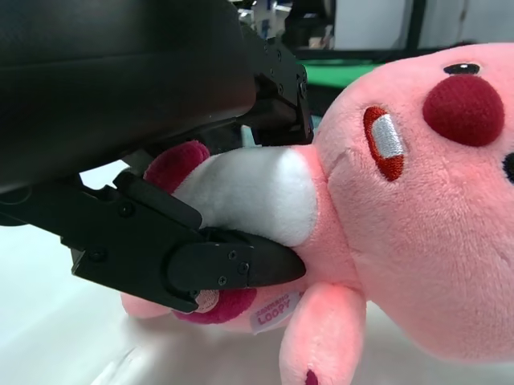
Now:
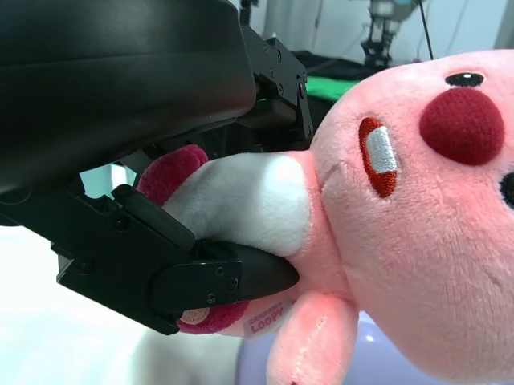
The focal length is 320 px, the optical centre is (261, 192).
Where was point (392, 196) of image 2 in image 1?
moved
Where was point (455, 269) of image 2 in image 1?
moved
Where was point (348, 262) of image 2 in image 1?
moved
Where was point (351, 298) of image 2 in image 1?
moved
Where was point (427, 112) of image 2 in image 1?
moved
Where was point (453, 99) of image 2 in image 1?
moved
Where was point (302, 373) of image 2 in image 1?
moved
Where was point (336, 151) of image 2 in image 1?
moved
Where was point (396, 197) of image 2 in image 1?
moved
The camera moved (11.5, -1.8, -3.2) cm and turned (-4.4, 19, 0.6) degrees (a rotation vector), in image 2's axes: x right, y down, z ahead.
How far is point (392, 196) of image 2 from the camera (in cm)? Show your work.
Match in image 1: it moved, so can't triangulate
Depth by eye ≈ 9.5 cm
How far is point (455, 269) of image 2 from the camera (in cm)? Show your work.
Match in image 1: it moved, so can't triangulate
Depth by eye ≈ 8.3 cm
